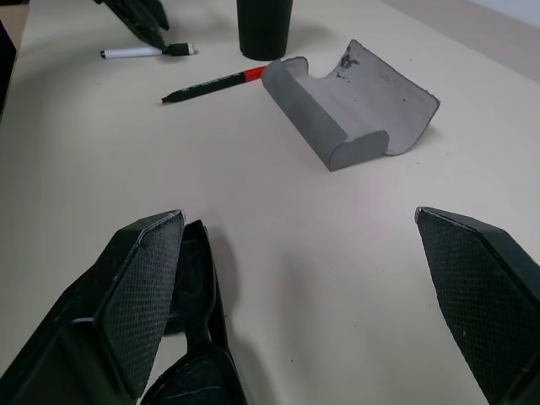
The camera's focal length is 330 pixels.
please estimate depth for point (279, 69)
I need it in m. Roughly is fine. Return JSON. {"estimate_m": 0.32}
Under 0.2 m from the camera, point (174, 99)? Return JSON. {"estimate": false}
